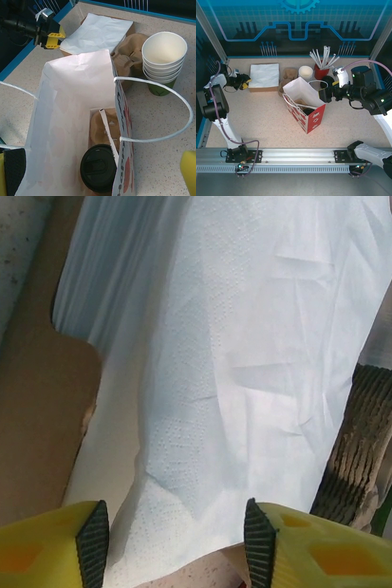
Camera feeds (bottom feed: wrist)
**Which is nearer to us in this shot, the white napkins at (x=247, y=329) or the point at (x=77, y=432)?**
the point at (x=77, y=432)

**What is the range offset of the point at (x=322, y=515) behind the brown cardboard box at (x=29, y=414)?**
about 0.171 m

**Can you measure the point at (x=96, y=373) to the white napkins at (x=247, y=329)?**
about 0.063 m

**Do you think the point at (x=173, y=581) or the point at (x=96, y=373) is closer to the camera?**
the point at (x=96, y=373)

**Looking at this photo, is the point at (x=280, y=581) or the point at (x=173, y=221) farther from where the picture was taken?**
the point at (x=173, y=221)

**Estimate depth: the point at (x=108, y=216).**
about 0.095 m

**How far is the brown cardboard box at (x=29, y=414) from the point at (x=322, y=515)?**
about 0.236 m

